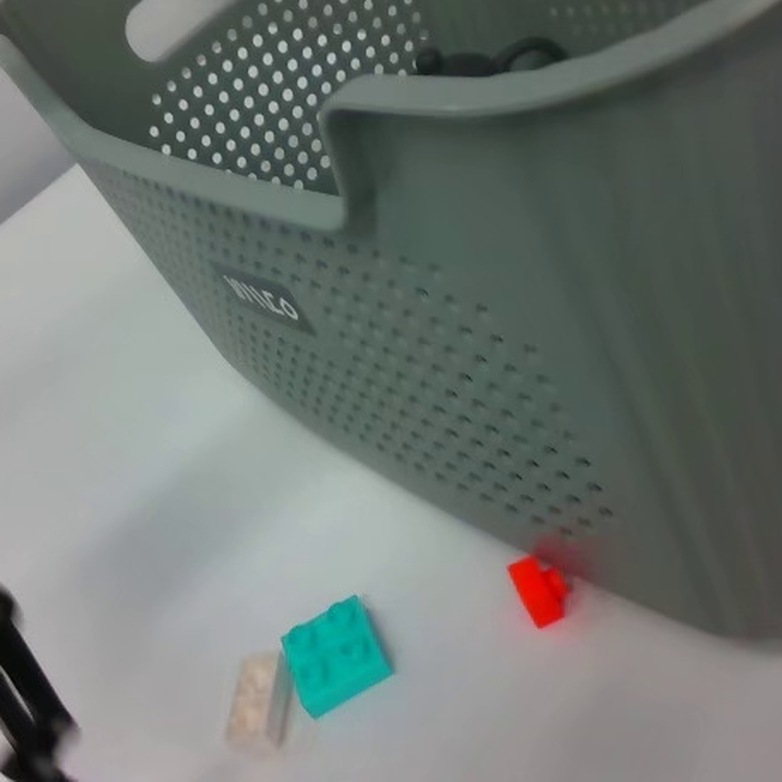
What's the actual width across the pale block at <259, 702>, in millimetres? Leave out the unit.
21
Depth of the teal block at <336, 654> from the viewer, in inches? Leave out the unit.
13.8
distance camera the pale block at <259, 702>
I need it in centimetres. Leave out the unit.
35.6
